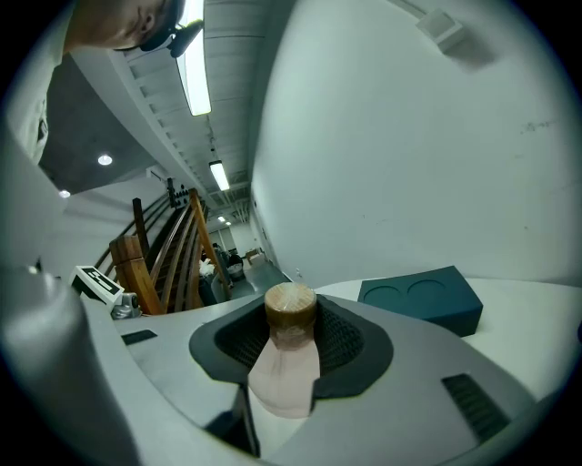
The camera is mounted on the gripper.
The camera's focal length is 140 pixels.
Question: Is the point at (411,207) nearer the camera than the point at (384,207), or is it the reverse?
Options: the point at (411,207) | the point at (384,207)
Answer: the point at (411,207)

Question: What's the camera depth reading for the point at (187,175)?
Options: 0.91m | 1.94m | 4.17m
Answer: 1.94m

Question: From the camera, how far is the point at (217,126)?
Options: 1.45m | 0.72m | 0.18m | 0.36m
Answer: 1.45m

Question: quick q: the point at (267,217) farther from cam than the point at (321,148)?
Options: No | Yes
Answer: Yes

Question: What distance is the point at (234,220) from the camera at?
Options: 4.62m | 8.60m | 16.01m | 2.48m
Answer: 4.62m

